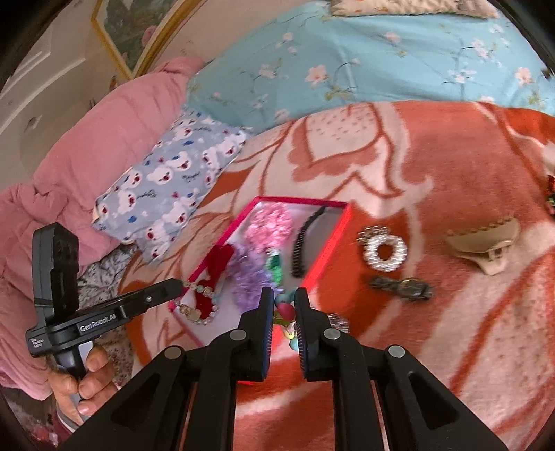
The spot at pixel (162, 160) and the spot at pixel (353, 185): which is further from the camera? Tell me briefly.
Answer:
The spot at pixel (162, 160) is deeper.
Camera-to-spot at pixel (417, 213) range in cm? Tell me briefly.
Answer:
Somewhere near 27.4 centimetres.
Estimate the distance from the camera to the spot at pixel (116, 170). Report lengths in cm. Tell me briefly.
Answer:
It's roughly 50.8 centimetres from the lens.
